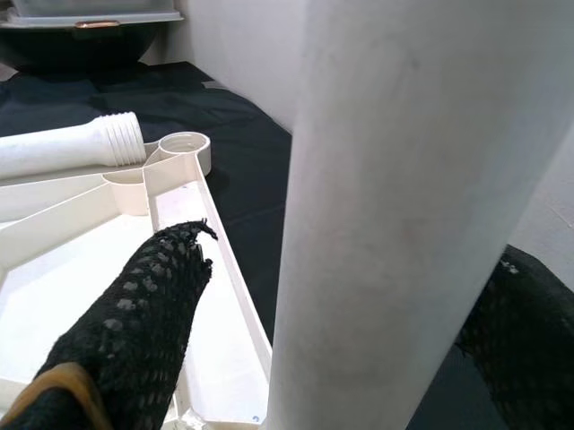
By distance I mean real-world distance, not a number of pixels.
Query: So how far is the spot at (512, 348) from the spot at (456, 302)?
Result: 19 millimetres.
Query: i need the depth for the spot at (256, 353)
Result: 200 millimetres.
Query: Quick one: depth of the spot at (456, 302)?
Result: 61 millimetres.
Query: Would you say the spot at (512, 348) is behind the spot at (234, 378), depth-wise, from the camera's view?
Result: No.
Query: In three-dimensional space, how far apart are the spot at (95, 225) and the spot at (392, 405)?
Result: 293 millimetres.
